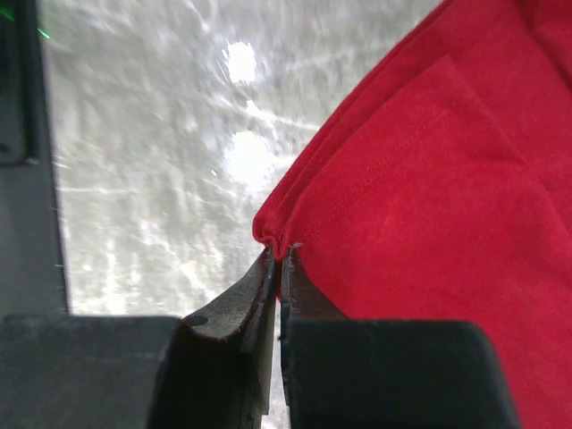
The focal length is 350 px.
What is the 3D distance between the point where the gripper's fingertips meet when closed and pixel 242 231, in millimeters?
89

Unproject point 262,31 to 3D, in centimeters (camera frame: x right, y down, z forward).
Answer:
(-1.9, -11.5, 22.1)

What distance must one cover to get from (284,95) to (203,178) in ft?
0.249

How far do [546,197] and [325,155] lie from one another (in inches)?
5.03

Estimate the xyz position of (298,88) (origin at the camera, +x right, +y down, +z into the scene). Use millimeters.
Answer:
(3, -78, 221)

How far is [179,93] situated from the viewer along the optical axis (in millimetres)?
232

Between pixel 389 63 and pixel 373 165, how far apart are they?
0.062 m

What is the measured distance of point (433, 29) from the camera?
7.87 inches

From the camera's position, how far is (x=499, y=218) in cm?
20.0

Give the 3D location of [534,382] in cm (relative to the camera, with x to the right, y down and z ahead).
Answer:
(14.3, 10.1, 20.7)

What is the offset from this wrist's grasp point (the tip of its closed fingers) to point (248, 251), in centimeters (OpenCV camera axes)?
(-2.4, 0.7, 8.4)

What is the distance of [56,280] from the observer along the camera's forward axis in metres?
0.253

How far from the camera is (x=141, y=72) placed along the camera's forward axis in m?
0.234

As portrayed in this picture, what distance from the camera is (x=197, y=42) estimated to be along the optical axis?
0.745 feet

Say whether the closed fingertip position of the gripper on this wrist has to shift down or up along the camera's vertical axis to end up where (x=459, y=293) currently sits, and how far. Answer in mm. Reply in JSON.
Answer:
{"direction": "down", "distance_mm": 30}

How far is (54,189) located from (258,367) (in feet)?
0.802

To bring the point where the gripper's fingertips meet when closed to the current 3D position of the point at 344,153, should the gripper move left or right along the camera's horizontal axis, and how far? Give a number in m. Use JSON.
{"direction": "right", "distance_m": 0.033}

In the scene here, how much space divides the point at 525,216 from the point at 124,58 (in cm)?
27.1

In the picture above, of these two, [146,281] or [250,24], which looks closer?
[250,24]

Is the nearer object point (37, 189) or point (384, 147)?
point (384, 147)

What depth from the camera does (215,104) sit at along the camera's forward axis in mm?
229

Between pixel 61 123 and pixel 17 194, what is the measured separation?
6.1 cm

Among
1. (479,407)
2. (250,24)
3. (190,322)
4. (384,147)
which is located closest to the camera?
(479,407)

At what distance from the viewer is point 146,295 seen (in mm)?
246

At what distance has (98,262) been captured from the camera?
249 millimetres

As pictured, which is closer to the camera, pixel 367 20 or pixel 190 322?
pixel 190 322

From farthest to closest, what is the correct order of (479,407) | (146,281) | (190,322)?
1. (146,281)
2. (190,322)
3. (479,407)
